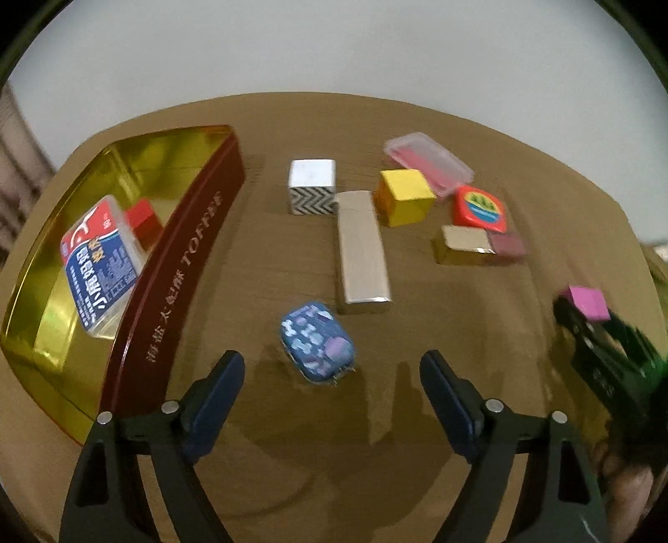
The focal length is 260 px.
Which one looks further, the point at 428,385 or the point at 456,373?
the point at 456,373

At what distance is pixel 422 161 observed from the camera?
0.606ft

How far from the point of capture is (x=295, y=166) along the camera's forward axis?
0.544 feet

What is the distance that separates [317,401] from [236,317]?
0.068 m

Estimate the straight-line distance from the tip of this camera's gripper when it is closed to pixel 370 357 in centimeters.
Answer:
2.5

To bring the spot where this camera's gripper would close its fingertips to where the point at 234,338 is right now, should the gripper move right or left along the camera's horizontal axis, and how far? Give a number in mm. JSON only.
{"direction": "left", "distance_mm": 57}

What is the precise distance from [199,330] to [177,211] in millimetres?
72

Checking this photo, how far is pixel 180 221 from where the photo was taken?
12.4cm

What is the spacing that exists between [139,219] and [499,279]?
285 mm

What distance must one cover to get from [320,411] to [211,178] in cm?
15.9

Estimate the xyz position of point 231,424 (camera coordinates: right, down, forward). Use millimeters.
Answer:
(-55, 79, 118)

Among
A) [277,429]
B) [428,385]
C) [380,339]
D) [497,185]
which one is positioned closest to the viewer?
[428,385]

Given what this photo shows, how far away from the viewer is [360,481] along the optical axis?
0.107 meters

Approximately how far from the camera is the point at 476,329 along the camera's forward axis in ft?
0.484

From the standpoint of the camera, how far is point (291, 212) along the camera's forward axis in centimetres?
18.1

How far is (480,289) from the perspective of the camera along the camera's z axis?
0.527 feet

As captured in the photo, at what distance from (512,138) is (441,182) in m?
0.266

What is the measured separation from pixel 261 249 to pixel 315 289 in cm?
4.6

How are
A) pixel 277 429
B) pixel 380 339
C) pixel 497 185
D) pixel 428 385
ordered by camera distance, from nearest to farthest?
pixel 428 385
pixel 277 429
pixel 380 339
pixel 497 185

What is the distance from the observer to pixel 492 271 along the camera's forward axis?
0.168 m

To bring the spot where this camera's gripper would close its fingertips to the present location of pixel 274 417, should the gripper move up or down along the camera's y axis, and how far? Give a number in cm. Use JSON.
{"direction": "down", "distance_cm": 3.8}

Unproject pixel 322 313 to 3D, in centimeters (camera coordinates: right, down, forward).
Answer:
(-0.4, 1.6, 12.7)

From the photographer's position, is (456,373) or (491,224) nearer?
(456,373)

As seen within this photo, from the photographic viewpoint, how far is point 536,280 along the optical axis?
0.548 ft

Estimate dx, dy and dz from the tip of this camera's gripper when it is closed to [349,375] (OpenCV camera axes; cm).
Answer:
(1.0, 1.6, 0.3)

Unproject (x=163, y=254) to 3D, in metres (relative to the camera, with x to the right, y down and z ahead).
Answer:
(-0.089, -0.015, 0.113)
